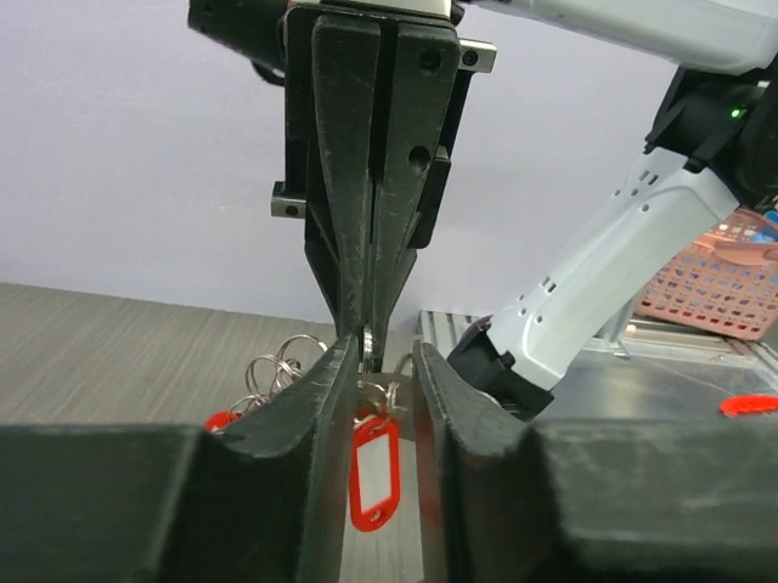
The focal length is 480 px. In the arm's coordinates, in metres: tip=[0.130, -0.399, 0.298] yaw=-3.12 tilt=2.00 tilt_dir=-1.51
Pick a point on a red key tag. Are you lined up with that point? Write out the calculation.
Red key tag: pixel (373, 504)
Spot straight below the gripper: (377, 394)
Offset right in the image ≈ 0.001 m
Offset up in the image ≈ -0.028 m
Image right, in the arm's axes = (cos(yaw), sin(yaw)) = (cos(-3.12), sin(-3.12)) = (-1.000, -0.022)
Image up, in the arm's axes = (-sin(yaw), cos(yaw)) = (0.022, -1.000)
Move = offset right × image right + offset up × image up = 0.001 × (-1.000, -0.022) + (-0.028) × (0.022, -1.000) = (-0.002, 0.028) m
Goal = tip + move = (0.130, -0.399) + (-0.002, 0.028) = (0.128, -0.371) m
Distance to move = √((-0.002)² + 0.028²) = 0.028 m
Lined up (within 0.02 m)? 0.028 ≥ 0.02, so no
